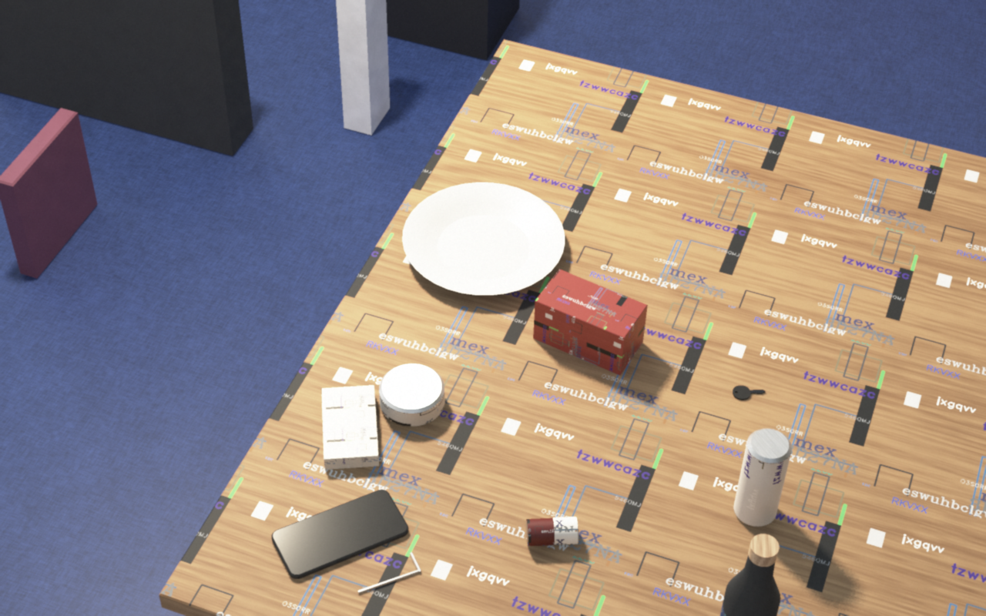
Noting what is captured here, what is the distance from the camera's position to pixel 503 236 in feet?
7.698

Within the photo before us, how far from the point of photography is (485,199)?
2387 millimetres

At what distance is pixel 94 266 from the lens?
358.6cm

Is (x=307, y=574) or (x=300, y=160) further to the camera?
(x=300, y=160)

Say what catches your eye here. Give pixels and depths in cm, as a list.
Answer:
- key [745, 392]: 215.1 cm

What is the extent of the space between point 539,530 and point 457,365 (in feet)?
1.022

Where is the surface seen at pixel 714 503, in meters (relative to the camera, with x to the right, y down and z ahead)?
(0.276, 0.244, 2.028)

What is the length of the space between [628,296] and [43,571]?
1374mm

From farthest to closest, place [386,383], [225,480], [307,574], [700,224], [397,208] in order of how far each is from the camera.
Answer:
1. [397,208]
2. [225,480]
3. [700,224]
4. [386,383]
5. [307,574]

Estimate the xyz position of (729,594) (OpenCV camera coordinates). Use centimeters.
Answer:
(25.6, 31.1, 176.3)

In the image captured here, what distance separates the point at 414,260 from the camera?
2284mm

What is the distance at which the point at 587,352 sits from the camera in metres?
2.174

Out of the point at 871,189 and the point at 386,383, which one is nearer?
the point at 386,383

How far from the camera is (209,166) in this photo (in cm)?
382.1

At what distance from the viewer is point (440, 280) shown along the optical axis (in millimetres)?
2261

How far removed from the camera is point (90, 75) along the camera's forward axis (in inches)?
150.71

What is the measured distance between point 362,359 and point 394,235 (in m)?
0.243

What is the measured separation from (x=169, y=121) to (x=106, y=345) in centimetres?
66.6
